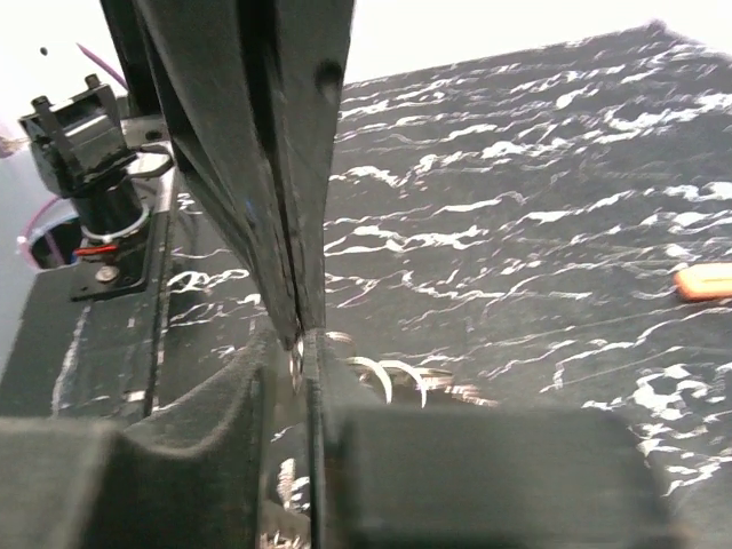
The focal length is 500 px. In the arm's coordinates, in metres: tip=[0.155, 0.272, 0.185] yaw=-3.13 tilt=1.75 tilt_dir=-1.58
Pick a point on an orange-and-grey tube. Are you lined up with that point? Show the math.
Orange-and-grey tube: pixel (709, 280)
Where the gripper would land if it went straight down: (289, 339)
Offset right in the image ≈ 0.271 m
Offset up in the image ≈ 0.157 m
Image right, in the arm's axes = (cos(yaw), sin(yaw)) = (cos(-3.13), sin(-3.13)) = (-1.000, -0.012)
Image up, in the arm's axes = (-sin(yaw), cos(yaw)) = (0.012, -1.000)
Move = offset right · image right + offset up · image up = 0.271 · (-1.000, -0.012) + 0.157 · (0.012, -1.000) = (-0.269, -0.160) m
New position = tip + move = (0.155, 0.272) + (-0.269, -0.160) = (-0.114, 0.112) m
Length of the move = √((-0.269)² + (-0.160)²) = 0.313 m
Lined up (within 0.02 m)? 0.313 ≥ 0.02, so no
